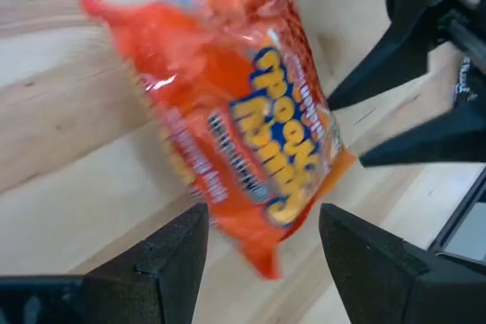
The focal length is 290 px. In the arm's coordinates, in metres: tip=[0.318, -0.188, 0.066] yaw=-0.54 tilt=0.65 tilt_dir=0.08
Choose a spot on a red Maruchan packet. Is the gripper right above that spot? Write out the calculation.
Red Maruchan packet: at (216, 53)
Going straight down, the gripper lands at: (217, 204)
Error right in the picture: about -0.008 m
Error up in the picture: about 0.069 m
Picture right, in the arm's axes = (cos(yaw), sin(yaw)) = (cos(-0.54), sin(-0.54)) = (0.858, -0.514)
Picture up, in the arm's axes = (-sin(yaw), cos(yaw)) = (0.514, 0.858)
Move = error right * picture right + error up * picture up = -0.008 * (0.858, -0.514) + 0.069 * (0.514, 0.858) = (0.029, 0.063) m
Goal = tip + move = (0.318, -0.188) + (0.029, 0.063) = (0.347, -0.125) m
Distance to move = sqrt(0.029^2 + 0.063^2) = 0.069 m
Lined up (within 0.02 m)? 0.069 >= 0.02, so no
